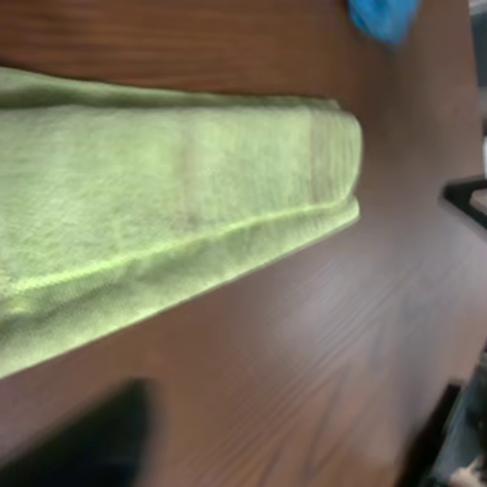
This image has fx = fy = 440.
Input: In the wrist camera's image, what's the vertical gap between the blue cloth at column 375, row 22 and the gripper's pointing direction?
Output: up by 7.9 cm
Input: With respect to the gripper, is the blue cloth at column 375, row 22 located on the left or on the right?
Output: right
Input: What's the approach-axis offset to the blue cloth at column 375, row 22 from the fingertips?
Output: 41.3 cm
